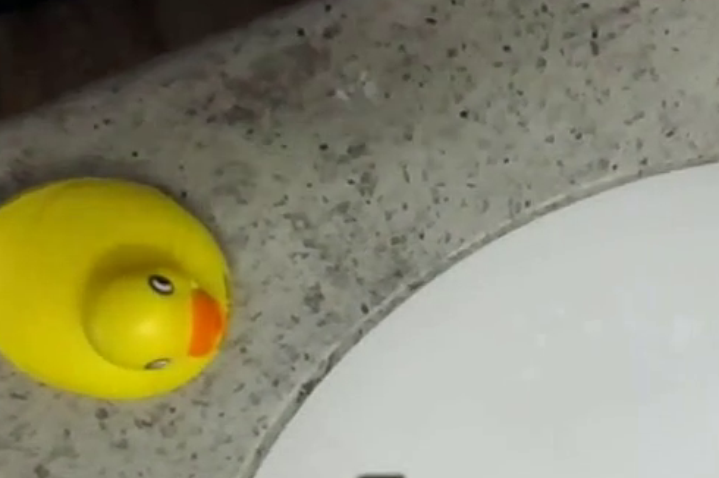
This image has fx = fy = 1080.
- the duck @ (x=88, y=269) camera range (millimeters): 342
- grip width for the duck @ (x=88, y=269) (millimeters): 77
